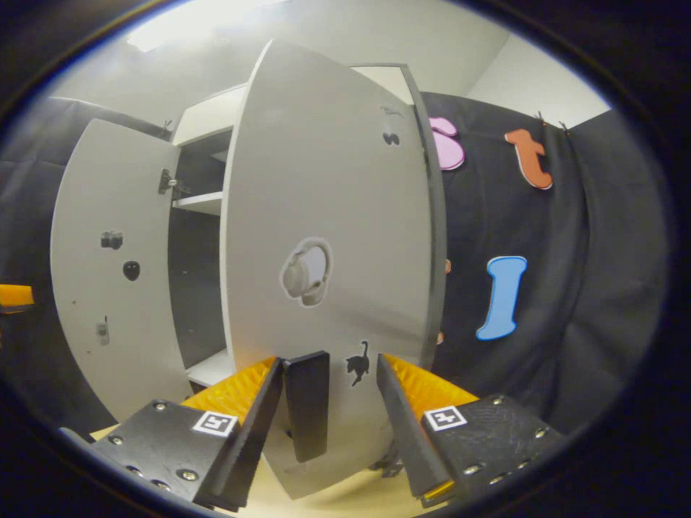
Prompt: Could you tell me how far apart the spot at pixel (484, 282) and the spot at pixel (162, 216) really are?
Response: approx. 33.6 inches

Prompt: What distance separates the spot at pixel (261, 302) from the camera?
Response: approx. 5.2 inches

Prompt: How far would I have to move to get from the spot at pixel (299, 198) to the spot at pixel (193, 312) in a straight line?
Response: approx. 20.0 inches

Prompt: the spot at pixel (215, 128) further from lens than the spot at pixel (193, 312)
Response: no

